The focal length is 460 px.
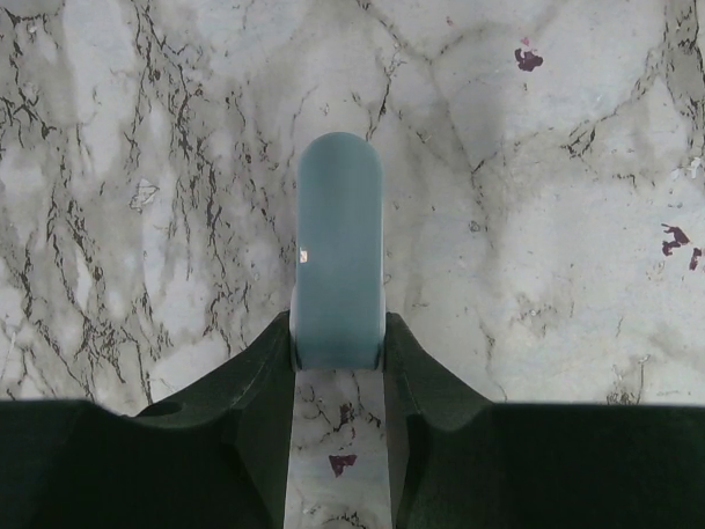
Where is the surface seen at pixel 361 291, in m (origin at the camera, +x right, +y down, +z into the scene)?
(0.002, 0.007, 0.120)

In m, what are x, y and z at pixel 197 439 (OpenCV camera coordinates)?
(-0.018, 0.020, 0.052)

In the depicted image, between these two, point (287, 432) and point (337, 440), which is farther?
point (337, 440)

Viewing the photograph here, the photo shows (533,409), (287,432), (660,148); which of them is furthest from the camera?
(660,148)

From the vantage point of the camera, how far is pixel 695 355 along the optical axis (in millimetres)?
149

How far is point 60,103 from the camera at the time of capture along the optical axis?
16.3 cm

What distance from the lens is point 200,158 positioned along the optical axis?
6.29 inches

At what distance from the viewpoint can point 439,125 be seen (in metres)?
0.156

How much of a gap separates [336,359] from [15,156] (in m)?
0.139

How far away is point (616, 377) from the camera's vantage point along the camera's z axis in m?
0.151

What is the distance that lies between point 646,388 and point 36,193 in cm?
22.3

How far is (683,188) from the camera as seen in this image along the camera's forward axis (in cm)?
15.1

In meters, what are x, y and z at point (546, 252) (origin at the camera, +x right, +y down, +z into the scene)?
(0.066, -0.004, 0.153)

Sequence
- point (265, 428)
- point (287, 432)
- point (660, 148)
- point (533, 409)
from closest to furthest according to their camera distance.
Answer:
point (533, 409) < point (265, 428) < point (287, 432) < point (660, 148)

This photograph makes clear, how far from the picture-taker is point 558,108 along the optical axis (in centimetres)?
15.4

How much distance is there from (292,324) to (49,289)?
0.099m

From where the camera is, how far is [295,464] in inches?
6.12

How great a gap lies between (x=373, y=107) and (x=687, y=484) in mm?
146

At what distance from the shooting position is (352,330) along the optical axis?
0.395ft

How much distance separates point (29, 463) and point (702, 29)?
8.22 inches

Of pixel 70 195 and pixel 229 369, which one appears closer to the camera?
pixel 229 369

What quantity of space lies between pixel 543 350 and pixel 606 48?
106 mm
